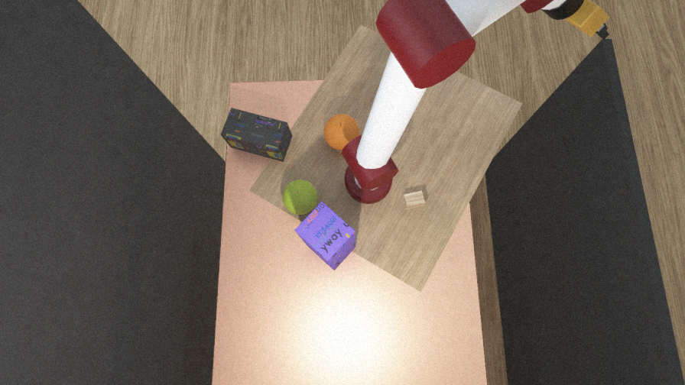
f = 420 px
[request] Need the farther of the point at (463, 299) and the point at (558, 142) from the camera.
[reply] I'd go with the point at (558, 142).
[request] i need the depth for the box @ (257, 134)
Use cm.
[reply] I'd estimate 89 centimetres.
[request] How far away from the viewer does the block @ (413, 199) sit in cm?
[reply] It's 89 centimetres away.
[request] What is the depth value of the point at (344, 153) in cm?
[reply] Close to 80 centimetres.
